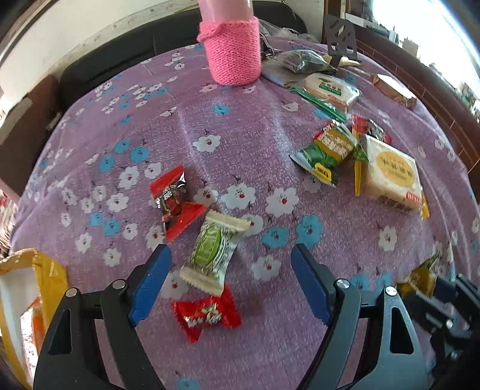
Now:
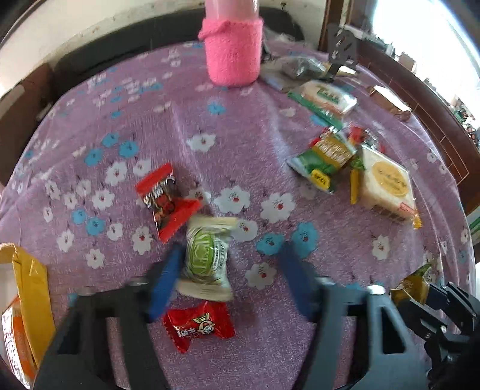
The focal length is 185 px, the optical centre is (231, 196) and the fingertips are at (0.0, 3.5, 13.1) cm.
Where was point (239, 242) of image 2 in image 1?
[245, 236]
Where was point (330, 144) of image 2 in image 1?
[333, 136]
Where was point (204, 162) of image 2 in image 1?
[210, 161]
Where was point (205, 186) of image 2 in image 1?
[212, 184]
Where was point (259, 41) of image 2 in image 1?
[257, 39]
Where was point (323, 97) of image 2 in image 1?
[326, 89]
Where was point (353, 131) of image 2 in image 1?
[356, 122]
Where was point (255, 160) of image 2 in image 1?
[259, 157]
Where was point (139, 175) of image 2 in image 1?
[151, 177]
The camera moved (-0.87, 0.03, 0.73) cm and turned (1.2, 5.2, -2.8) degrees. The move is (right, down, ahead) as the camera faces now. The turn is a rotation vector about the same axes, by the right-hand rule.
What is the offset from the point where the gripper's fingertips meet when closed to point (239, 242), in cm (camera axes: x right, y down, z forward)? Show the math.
Match in image 1: (245, 236)
Lens distortion: small
With the camera's turn undone = (245, 236) rotated by (-1.2, -5.2, 2.8) degrees = (226, 240)
Shift in x = 226 - 239 = -13 px
Pixels from centre = 226 - 231 = -5 px
Depth = (focal length × move right - pixels from centre × move ahead) / shift = (185 × (-0.87) - (-5) × 0.73) / (-13) = (-160.95 - (-3.65)) / (-13) = -157.3 / (-13) = 12.1 cm
Right of the camera = (x - centre x) × depth / focal length = (239 - 231) × 12.1 / 185 = 0.5 cm
Down from the camera = (y - centre y) × depth / focal length = (242 - 196) × 12.1 / 185 = 3.0 cm
From the fingertips = (right, down, depth) - fingertips = (0.5, 3.0, 12.1) - (0.0, 3.5, 13.1) = (0.5, -0.5, -1.0) cm
Would closing now pinch that exact spot? yes
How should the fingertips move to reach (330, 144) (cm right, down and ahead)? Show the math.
Match in image 1: (333, 136)
Lens distortion: too large to triangulate
Estimated depth ≈ 14.4 cm
Right of the camera ≈ 8.9 cm
Down from the camera ≈ -4.7 cm
From the fingertips = (right, down, depth) - fingertips = (8.9, -4.7, 14.4) - (0.0, 3.5, 13.1) = (8.9, -8.2, 1.3) cm
Would closing now pinch that exact spot? no
